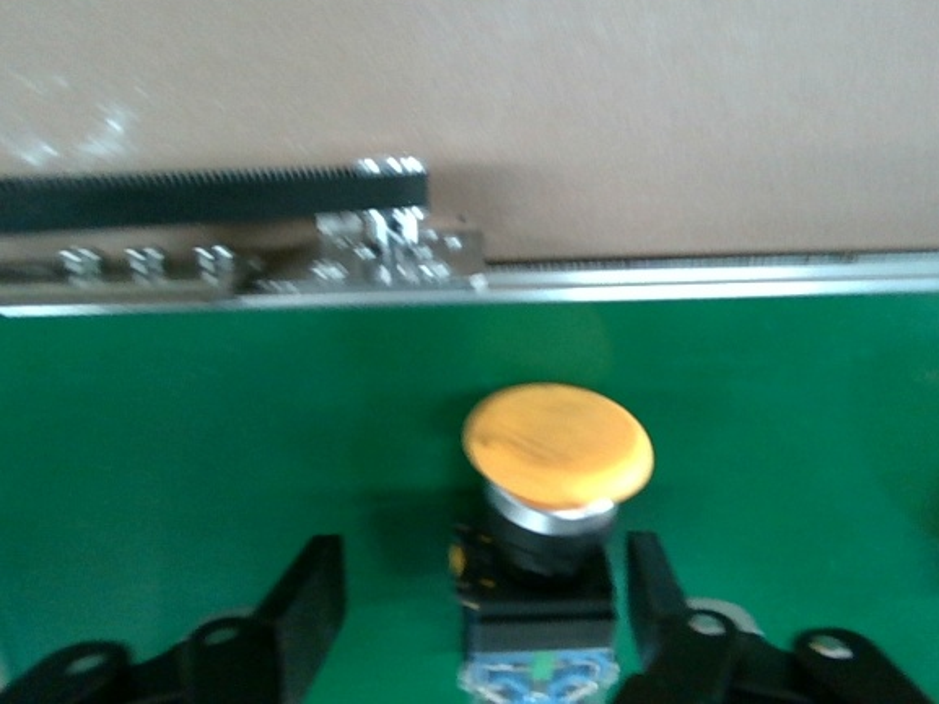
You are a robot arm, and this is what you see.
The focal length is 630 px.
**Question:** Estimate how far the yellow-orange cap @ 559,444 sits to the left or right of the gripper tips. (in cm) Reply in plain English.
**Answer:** Lining my fingers up with the yellow-orange cap @ 559,444 takes a sideways move of 2 centimetres right.

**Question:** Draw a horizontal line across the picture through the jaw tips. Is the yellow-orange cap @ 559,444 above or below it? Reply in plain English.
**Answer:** The yellow-orange cap @ 559,444 appears above the jaw tips in the picture.

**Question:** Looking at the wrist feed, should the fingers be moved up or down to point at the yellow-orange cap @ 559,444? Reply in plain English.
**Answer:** From the wrist cam's viewpoint, getting the tool on the yellow-orange cap @ 559,444 means going up.

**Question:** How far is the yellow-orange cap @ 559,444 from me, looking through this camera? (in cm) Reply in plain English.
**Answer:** The distance from the camera to the yellow-orange cap @ 559,444 is 14 centimetres.

